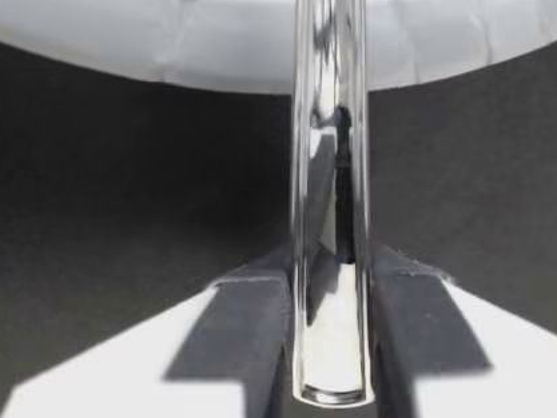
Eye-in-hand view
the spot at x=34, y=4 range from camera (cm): 13.3
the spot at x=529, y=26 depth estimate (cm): 15.6
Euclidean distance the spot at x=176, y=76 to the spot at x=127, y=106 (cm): 1.9
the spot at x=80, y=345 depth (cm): 17.2
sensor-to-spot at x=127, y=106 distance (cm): 15.6
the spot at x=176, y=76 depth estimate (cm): 14.1
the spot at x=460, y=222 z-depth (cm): 18.3
